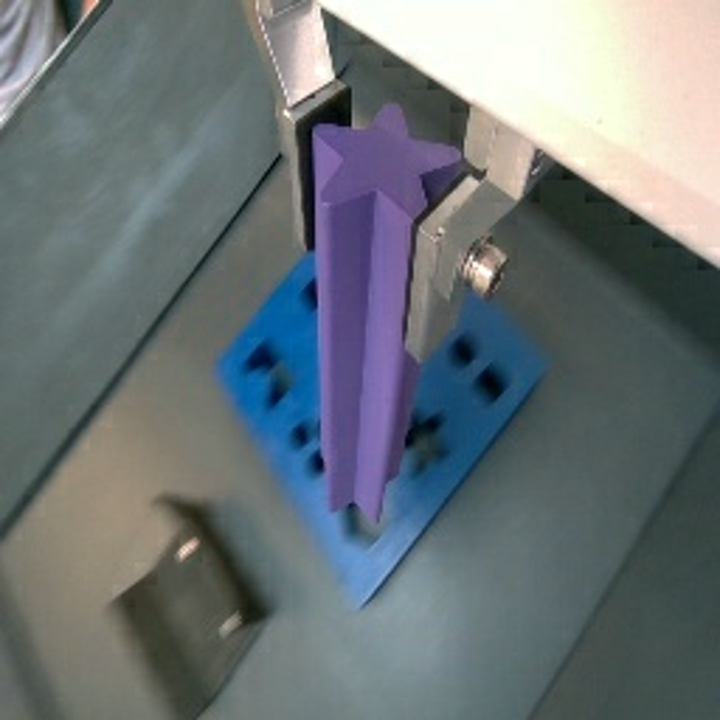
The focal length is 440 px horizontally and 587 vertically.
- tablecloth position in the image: Not found.
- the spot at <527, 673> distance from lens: 0.376 meters.
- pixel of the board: <493, 381>
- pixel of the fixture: <187, 600>
